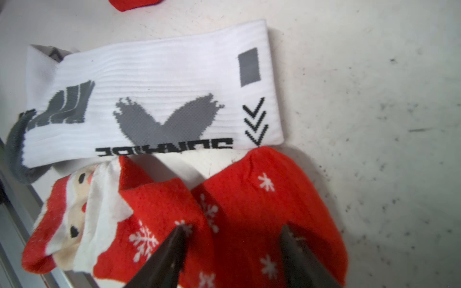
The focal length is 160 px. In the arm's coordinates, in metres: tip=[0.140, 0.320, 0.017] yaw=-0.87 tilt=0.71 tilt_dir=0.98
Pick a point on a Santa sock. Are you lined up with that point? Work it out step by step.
Santa sock: at (262, 204)
Going straight down, the gripper lands at: (232, 234)
Error right in the picture ≈ 0.018 m
Error up in the picture ≈ 0.017 m
Picture right, in the arm's axes = (cos(yaw), sin(yaw)) = (cos(-0.87), sin(-0.87)) = (0.645, -0.764)
Picture up, in the arm's axes = (-sin(yaw), cos(yaw)) = (0.764, 0.645)
Move = error right × picture right + error up × picture up = 0.018 × (0.645, -0.764) + 0.017 × (0.764, 0.645) = (0.025, -0.003) m
Goal = tip + move = (0.140, 0.320) + (0.025, -0.003) = (0.165, 0.317) m
Distance to move = √(0.025² + (-0.003)²) = 0.025 m
Lined up (within 0.02 m)? 0.025 ≥ 0.02, so no
